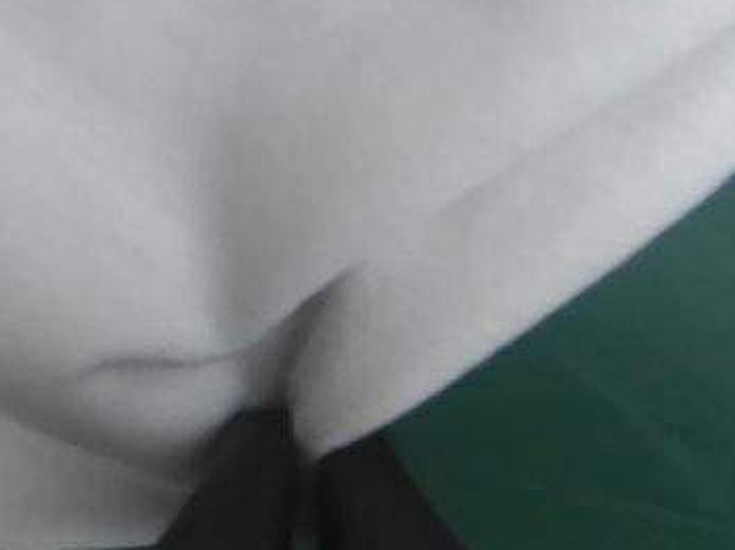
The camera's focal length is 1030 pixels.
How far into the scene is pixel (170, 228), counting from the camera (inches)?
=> 3.9 in
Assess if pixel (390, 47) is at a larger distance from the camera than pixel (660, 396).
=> no
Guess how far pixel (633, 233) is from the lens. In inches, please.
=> 3.9 in
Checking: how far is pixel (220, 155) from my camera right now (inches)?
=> 3.8 in
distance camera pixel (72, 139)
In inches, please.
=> 3.6 in
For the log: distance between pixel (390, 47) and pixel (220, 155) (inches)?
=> 0.7 in
